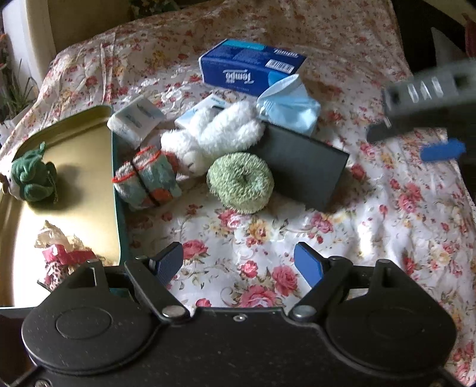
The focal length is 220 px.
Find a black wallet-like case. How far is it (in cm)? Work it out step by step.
Location: (300, 164)
Edges: (251, 146), (338, 185)
Size in the image = sqrt((338 - 251)**2 + (185 - 146)**2) = 95 px
True size ~ 9.8 cm
Distance from the camera = focal length * true size / size in the image = 220 * 9.8 / 95 = 22.7 cm
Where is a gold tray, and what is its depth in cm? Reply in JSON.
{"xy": [89, 208], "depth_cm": 21.2}
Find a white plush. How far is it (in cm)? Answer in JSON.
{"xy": [214, 134], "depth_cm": 21.8}
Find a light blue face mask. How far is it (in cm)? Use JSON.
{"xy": [288, 104], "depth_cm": 26.0}
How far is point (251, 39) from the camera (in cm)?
49.6
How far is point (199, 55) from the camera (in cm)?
43.5
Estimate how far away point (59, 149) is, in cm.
27.0
